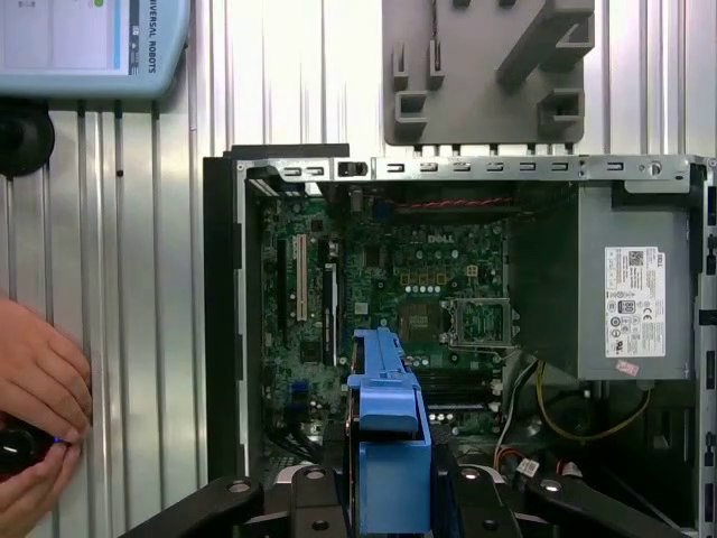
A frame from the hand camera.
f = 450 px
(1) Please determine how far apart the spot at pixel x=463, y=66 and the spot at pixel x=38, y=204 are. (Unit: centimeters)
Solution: 47.5cm
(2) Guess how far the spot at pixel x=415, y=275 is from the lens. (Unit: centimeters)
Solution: 45.2cm
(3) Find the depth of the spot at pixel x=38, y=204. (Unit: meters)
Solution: 0.474m
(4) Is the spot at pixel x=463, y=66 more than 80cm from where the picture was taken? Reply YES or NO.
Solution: NO
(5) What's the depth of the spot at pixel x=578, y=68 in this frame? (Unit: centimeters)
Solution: 46.1cm
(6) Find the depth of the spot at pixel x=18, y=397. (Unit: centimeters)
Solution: 42.4cm
